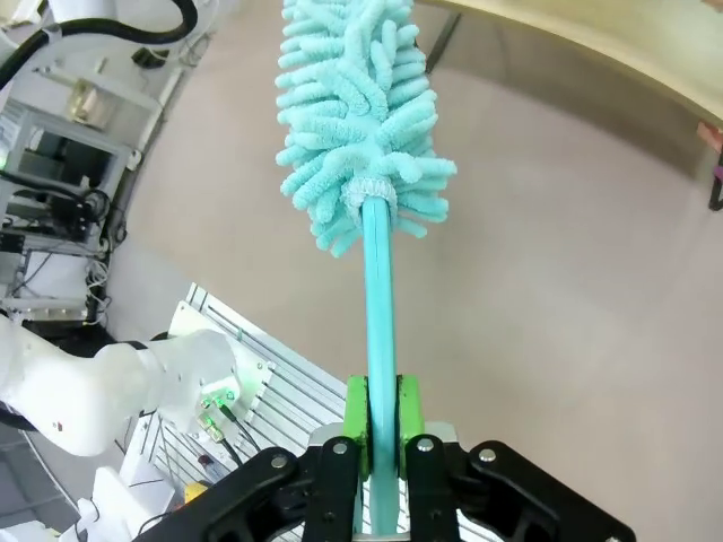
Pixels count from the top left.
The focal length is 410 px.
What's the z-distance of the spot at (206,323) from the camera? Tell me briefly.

It's about 726 mm away.

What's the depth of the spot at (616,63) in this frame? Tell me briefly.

The camera is 252 mm from the spot at (616,63).

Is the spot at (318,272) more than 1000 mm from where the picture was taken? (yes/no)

no

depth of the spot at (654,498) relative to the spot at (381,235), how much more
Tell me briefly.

Around 210 mm, I think.

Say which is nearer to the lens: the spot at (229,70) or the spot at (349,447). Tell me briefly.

That would be the spot at (349,447).

